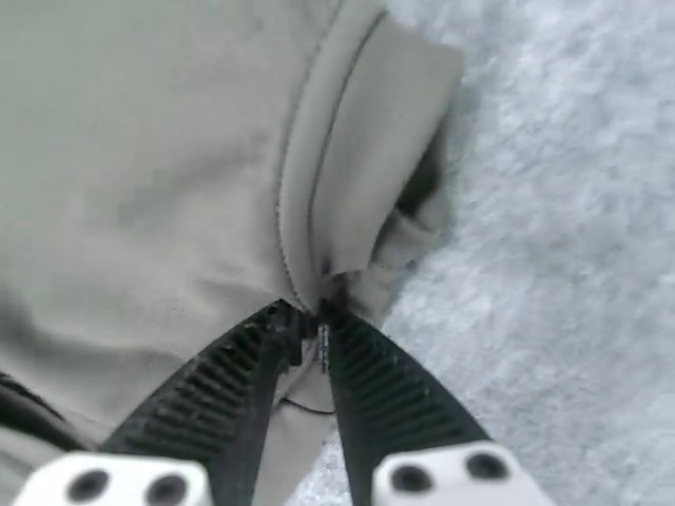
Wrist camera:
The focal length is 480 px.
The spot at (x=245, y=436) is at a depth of 9.1 centimetres.
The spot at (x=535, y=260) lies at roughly 13.2 centimetres from the camera.
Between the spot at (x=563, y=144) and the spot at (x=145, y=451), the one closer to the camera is the spot at (x=145, y=451).
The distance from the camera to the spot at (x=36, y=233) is 13.5 centimetres.
